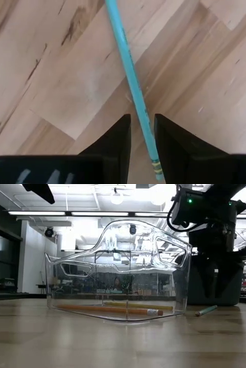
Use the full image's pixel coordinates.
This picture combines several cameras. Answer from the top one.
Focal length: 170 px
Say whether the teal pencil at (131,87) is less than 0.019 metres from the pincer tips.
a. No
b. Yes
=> a
